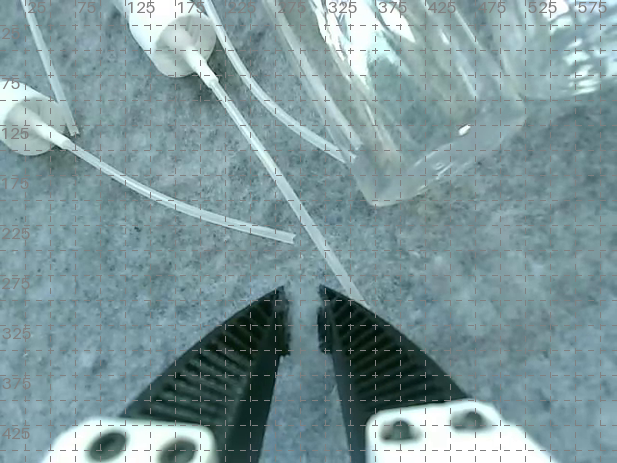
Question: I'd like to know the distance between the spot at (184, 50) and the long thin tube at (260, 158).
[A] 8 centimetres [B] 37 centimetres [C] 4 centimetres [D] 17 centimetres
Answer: C

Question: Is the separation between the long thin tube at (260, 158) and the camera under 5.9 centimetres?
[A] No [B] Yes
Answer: A

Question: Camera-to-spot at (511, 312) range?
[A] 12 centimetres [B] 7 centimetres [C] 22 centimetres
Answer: A

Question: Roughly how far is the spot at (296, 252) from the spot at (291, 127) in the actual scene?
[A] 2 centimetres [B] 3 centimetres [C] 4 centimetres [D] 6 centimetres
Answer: C

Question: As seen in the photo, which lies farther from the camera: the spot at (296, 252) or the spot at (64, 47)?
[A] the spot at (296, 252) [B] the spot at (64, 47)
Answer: B

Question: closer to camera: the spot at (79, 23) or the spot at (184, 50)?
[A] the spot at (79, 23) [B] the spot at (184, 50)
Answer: B

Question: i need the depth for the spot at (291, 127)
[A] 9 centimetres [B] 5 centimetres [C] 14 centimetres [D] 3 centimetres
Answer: C

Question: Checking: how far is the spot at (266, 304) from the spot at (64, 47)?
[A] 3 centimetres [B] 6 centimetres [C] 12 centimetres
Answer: C

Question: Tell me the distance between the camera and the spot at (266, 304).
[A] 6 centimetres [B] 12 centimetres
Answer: B

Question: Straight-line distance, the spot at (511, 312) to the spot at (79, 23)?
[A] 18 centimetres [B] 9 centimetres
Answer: A

